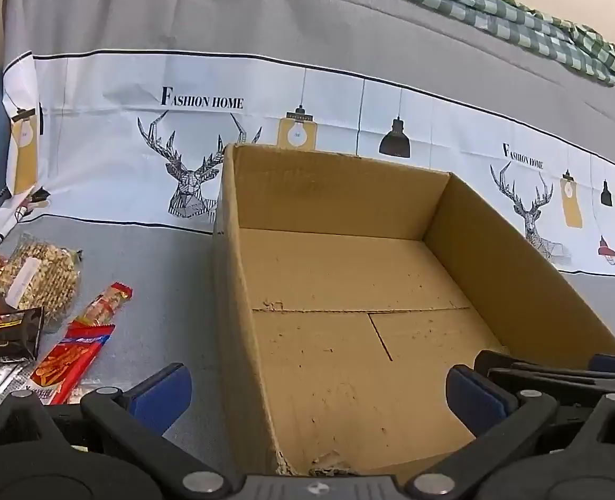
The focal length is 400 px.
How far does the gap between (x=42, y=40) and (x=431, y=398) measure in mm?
684

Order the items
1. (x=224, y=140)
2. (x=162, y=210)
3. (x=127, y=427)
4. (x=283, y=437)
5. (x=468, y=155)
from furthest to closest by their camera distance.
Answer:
(x=468, y=155), (x=224, y=140), (x=162, y=210), (x=283, y=437), (x=127, y=427)

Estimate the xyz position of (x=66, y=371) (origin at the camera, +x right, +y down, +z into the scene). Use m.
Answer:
(-0.187, 0.090, 0.252)

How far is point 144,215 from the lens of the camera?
1.535 ft

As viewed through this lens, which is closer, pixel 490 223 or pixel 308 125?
pixel 490 223

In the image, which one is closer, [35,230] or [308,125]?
[35,230]

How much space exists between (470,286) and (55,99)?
633 millimetres

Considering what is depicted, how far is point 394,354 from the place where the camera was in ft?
1.10

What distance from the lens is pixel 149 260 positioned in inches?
15.87

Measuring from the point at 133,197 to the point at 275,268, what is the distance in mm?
244

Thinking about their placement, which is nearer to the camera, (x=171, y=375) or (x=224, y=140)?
(x=171, y=375)

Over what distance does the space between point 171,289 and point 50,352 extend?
0.14m

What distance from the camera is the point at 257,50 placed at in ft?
1.77

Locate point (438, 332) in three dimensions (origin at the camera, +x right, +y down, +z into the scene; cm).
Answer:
(13.0, 8.1, 37.0)

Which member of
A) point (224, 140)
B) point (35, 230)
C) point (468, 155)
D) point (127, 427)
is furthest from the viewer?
point (468, 155)

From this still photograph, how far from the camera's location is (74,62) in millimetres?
466

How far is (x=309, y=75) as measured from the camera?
56.9 cm

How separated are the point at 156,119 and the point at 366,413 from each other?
1.622 ft

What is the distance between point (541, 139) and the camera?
70.3cm

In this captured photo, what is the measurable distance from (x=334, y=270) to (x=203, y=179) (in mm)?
263

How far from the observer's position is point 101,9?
450 millimetres

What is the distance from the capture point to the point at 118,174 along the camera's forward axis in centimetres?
51.9

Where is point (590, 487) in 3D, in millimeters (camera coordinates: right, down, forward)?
(48, 40, 45)
